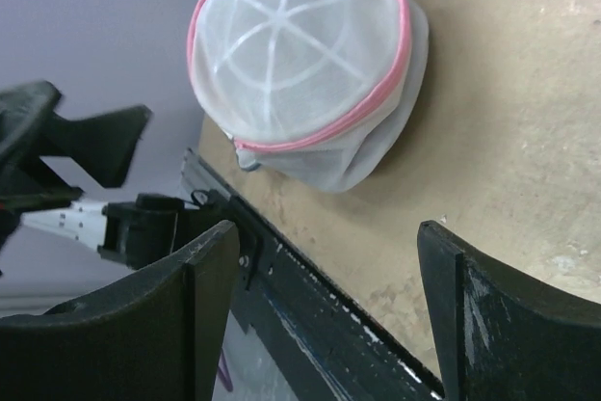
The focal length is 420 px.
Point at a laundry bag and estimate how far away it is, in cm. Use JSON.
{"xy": [308, 33], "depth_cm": 25.3}
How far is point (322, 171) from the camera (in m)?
0.29
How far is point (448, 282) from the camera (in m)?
0.11
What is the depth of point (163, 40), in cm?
71.4
